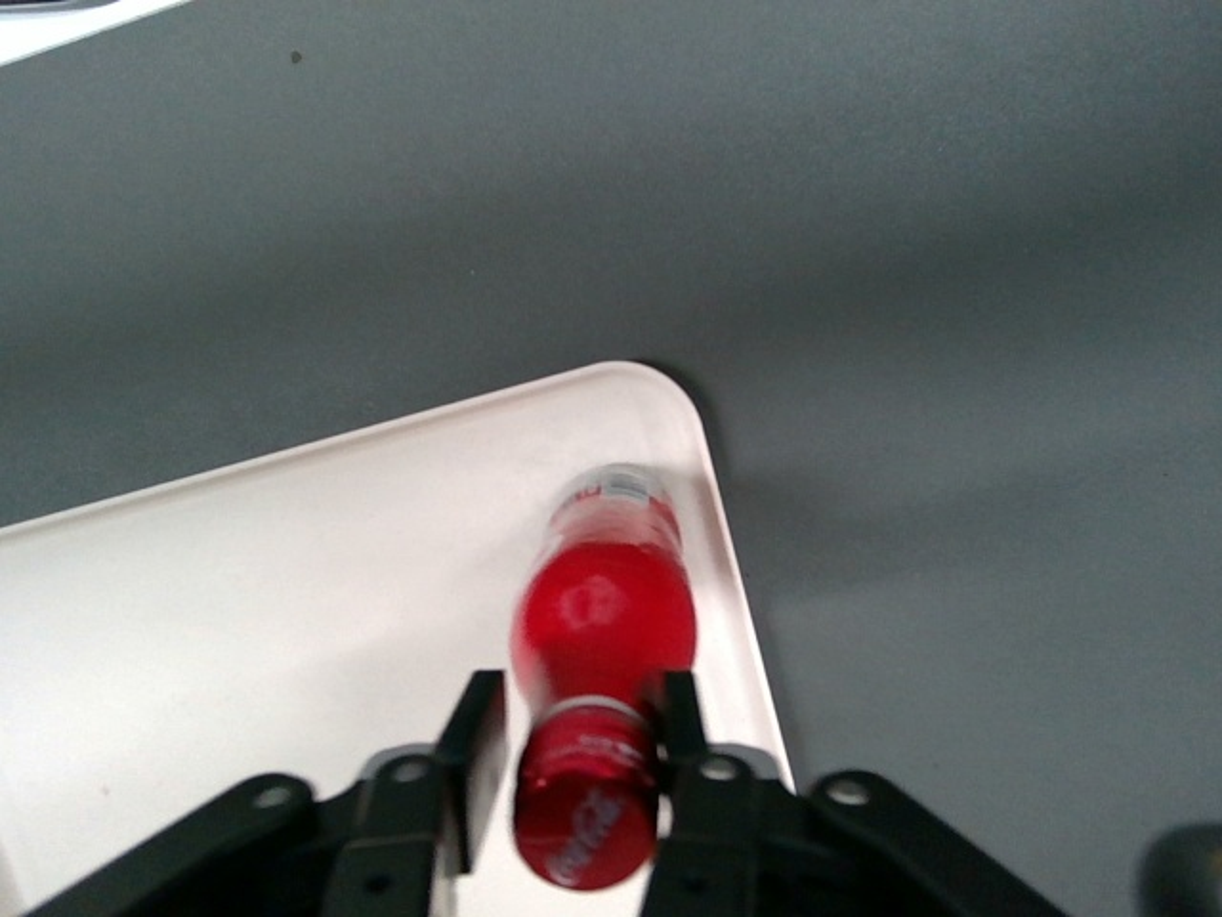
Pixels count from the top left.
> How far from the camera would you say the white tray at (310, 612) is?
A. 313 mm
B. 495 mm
A.
